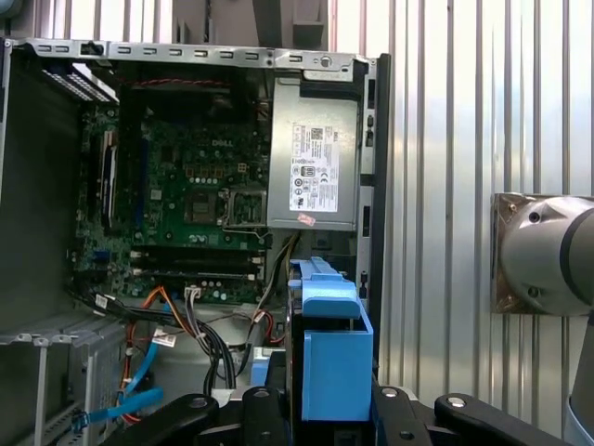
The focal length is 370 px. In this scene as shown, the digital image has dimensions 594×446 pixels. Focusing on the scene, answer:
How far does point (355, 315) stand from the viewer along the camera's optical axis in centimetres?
11.3

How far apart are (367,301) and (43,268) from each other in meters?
0.352

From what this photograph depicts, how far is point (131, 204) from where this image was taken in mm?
436

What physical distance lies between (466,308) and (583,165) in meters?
0.252

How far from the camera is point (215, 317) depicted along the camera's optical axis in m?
0.471

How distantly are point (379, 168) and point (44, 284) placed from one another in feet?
1.249

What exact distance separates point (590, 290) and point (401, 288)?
0.199 meters

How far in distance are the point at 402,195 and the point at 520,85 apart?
0.736 feet

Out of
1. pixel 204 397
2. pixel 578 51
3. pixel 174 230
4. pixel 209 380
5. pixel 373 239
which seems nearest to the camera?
pixel 204 397

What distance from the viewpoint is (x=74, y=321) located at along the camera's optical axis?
1.305 ft

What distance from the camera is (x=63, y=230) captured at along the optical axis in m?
0.440

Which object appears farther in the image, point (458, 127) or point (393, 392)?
point (458, 127)

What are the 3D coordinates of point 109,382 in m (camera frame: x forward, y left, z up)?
(0.372, 0.189, -0.158)

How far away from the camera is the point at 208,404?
105mm

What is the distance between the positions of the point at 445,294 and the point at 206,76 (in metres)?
0.392

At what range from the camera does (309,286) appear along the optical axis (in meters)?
0.127

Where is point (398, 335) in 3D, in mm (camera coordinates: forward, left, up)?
(486, -137, -143)

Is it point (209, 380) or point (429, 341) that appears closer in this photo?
point (209, 380)

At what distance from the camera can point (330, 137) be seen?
33.0 centimetres

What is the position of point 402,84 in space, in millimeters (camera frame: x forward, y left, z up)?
(496, -145, 194)

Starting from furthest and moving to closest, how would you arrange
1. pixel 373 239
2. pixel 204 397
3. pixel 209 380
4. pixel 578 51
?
pixel 578 51 → pixel 209 380 → pixel 373 239 → pixel 204 397

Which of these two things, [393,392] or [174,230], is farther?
[174,230]

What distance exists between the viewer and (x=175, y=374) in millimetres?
478
